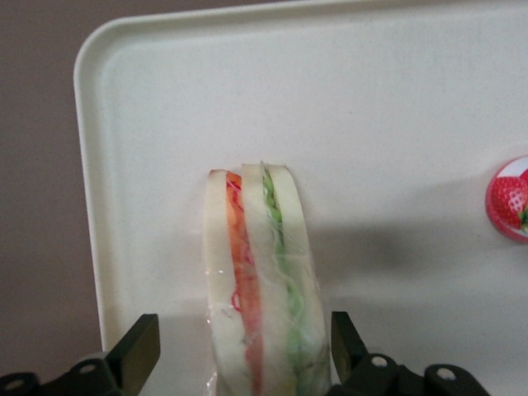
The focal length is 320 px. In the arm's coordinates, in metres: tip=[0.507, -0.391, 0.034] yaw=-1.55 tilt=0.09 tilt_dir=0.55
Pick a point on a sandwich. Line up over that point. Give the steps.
Sandwich: pixel (261, 281)
Spot straight below the gripper: (242, 305)
Offset right in the picture ≈ 0.011 m
Offset up in the picture ≈ 0.022 m
Picture right, in the arm's axes = (cos(yaw), sin(yaw)) = (cos(-1.55), sin(-1.55)) = (0.021, -1.000)
Picture up, in the arm's axes = (-sin(yaw), cos(yaw)) = (1.000, 0.021)
Move = offset right × picture right + offset up × picture up = 0.011 × (0.021, -1.000) + 0.022 × (1.000, 0.021) = (0.022, -0.011) m
New position = tip + move = (0.507, -0.391) + (0.022, -0.011) = (0.529, -0.402) m
Distance to move = √(0.022² + (-0.011)²) = 0.025 m
Lined up already (within 0.02 m)? 0.025 ≥ 0.02, so no
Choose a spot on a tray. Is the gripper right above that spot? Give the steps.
Tray: pixel (396, 98)
Spot straight below the gripper: (242, 305)
Offset right in the picture ≈ 0.086 m
Offset up in the picture ≈ 0.109 m
Picture right, in the arm's axes = (cos(yaw), sin(yaw)) = (cos(-1.55), sin(-1.55)) = (0.021, -1.000)
Picture up, in the arm's axes = (-sin(yaw), cos(yaw)) = (1.000, 0.021)
Move = offset right × picture right + offset up × picture up = 0.086 × (0.021, -1.000) + 0.109 × (1.000, 0.021) = (0.111, -0.084) m
New position = tip + move = (0.507, -0.391) + (0.111, -0.084) = (0.618, -0.475) m
Distance to move = √(0.111² + (-0.084)²) = 0.139 m
Lined up (within 0.02 m)? 0.139 ≥ 0.02, so no
